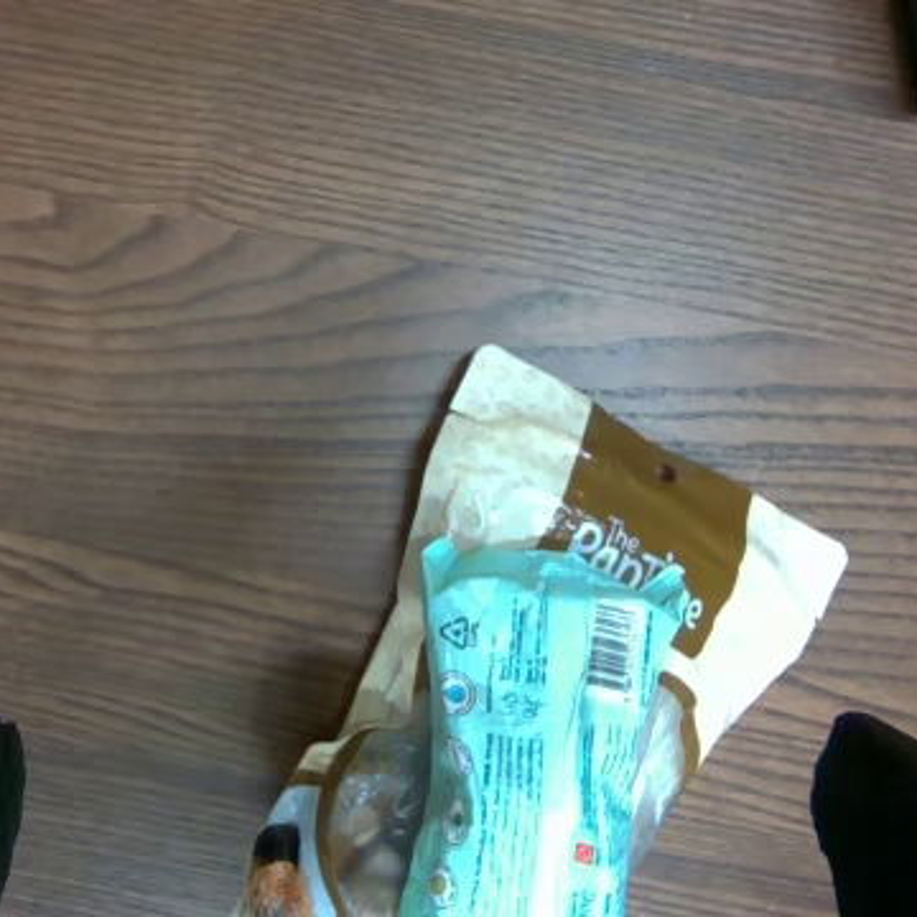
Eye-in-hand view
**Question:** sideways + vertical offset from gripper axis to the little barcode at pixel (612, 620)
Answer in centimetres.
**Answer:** right 6.2 cm / down 7.7 cm

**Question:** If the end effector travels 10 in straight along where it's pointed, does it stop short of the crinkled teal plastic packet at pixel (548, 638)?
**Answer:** no

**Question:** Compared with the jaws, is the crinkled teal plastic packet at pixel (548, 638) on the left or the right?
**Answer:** right

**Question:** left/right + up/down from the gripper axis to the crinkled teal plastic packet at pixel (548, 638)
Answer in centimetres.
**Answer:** right 4.3 cm / down 8.2 cm

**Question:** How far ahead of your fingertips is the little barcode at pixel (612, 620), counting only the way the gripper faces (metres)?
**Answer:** 0.128 m

